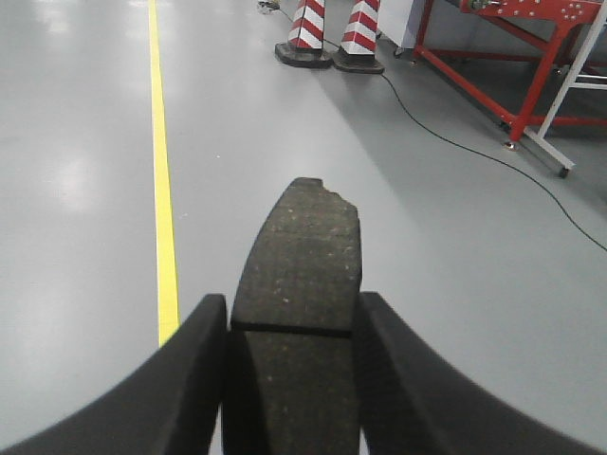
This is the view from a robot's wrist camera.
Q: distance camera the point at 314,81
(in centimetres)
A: 305 centimetres
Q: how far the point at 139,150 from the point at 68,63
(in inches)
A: 41 inches
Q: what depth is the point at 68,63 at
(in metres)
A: 2.70 metres
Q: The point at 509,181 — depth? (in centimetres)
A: 233 centimetres
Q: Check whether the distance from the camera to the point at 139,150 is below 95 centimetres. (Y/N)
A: N
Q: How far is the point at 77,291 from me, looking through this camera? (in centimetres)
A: 138 centimetres
